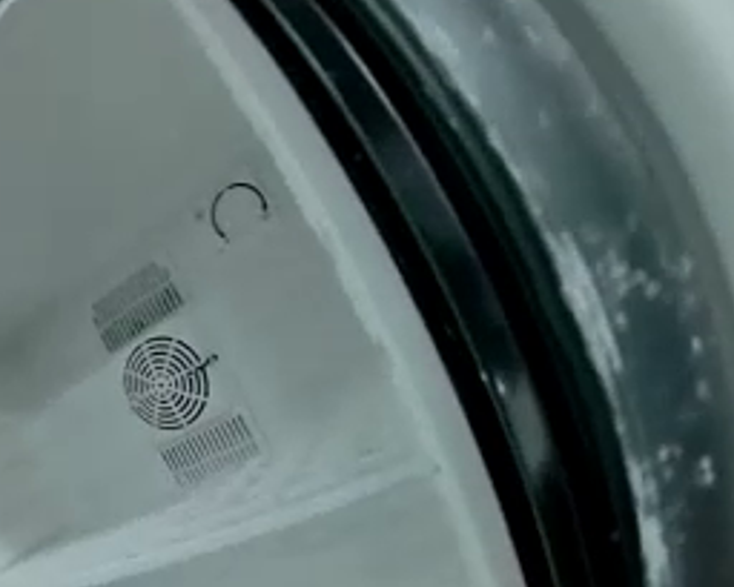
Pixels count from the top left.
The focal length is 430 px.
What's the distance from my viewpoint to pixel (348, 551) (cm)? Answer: It's 30.2cm away.
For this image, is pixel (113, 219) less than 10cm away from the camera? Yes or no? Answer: No.
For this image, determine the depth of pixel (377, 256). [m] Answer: I'd estimate 0.114m.
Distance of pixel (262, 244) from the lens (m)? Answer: 0.332m.
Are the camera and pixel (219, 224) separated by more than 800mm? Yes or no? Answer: No.
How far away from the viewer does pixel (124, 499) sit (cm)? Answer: 32.1cm from the camera.
